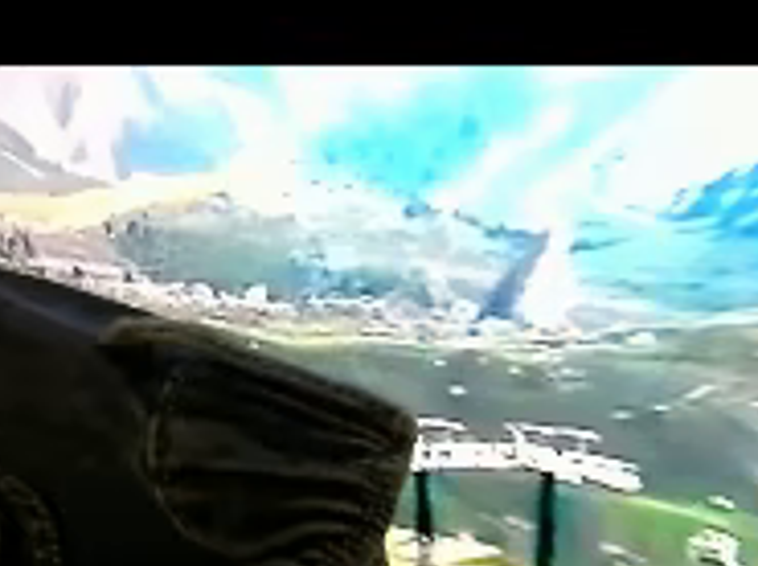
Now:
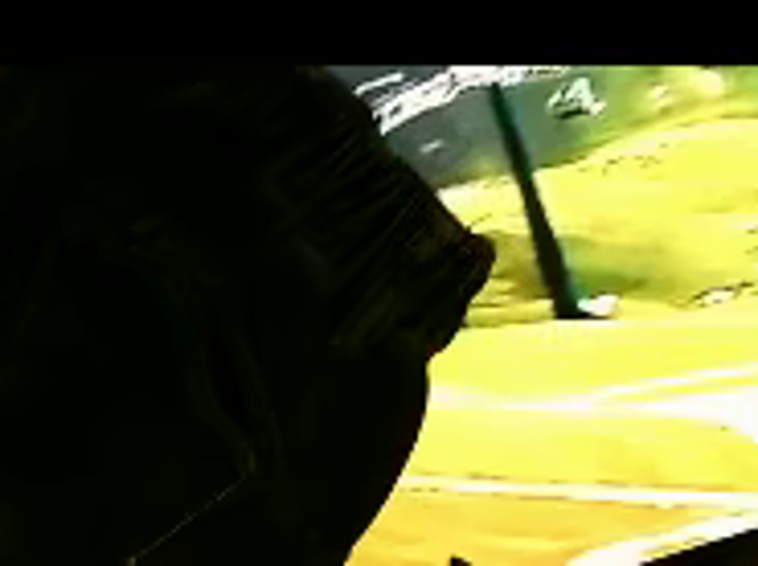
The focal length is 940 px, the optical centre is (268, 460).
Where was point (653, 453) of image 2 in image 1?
out of view
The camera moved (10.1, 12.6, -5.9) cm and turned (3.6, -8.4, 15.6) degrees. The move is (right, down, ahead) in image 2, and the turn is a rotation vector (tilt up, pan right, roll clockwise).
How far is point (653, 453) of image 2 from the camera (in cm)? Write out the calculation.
Same point in image 1: out of view, so can't triangulate
Depth ≈ 31.3 cm
